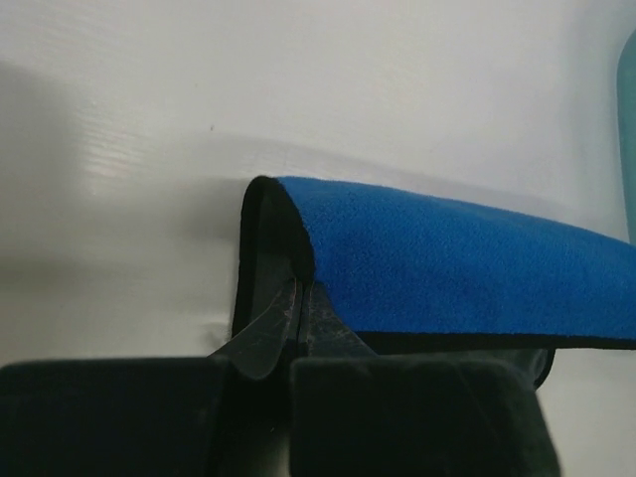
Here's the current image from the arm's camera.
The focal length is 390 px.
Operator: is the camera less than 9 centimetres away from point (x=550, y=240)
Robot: Nope
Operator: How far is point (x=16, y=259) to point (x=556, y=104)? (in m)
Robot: 0.382
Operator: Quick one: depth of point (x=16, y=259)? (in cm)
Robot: 17.8
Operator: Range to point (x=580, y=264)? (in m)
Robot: 0.203
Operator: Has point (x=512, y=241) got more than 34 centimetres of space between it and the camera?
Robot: Nope
